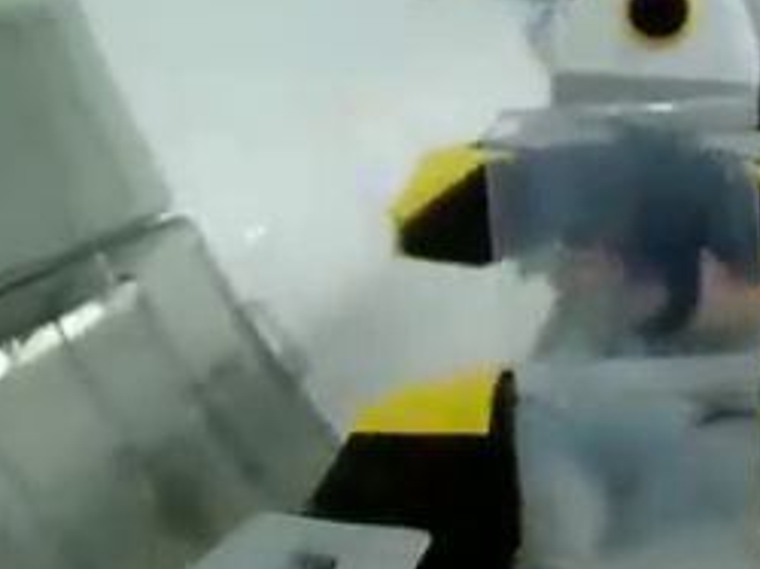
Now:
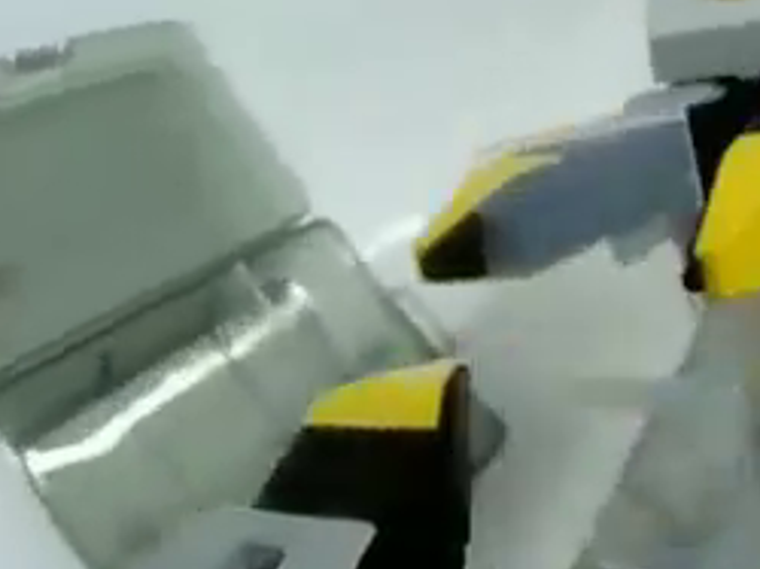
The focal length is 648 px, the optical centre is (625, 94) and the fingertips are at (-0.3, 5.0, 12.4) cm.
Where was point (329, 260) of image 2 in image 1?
[185, 260]
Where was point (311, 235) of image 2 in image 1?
[170, 232]
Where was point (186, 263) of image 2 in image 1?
[47, 246]
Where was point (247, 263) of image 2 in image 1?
[106, 254]
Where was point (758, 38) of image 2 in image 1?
[664, 89]
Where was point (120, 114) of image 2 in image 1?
out of view
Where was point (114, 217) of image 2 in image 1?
out of view
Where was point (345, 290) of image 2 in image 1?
[197, 294]
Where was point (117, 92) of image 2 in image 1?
out of view
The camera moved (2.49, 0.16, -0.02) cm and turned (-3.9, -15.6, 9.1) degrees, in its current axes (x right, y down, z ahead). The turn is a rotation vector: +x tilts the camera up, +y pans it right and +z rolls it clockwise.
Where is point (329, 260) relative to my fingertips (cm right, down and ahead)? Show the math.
Match in image 1: (185, 260)
Lens distortion: too large to triangulate
Depth by eye ≈ 23.6 cm
Right of the camera ≈ -12.0 cm
Down from the camera ≈ 6.7 cm
Offset = (right, down, depth) - fingertips = (-12.0, 6.7, 23.6) - (-0.3, 5.0, 12.4) = (-11.7, 1.7, 11.2) cm
Between the fingers? no
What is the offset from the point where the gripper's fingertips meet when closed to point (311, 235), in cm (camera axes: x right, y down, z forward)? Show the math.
Match in image 1: (170, 232)
Lens distortion: too large to triangulate
Depth by eye ≈ 23.1 cm
Right of the camera ≈ -12.5 cm
Down from the camera ≈ 5.6 cm
Offset = (right, down, depth) - fingertips = (-12.5, 5.6, 23.1) - (-0.3, 5.0, 12.4) = (-12.2, 0.6, 10.7) cm
Between the fingers? no
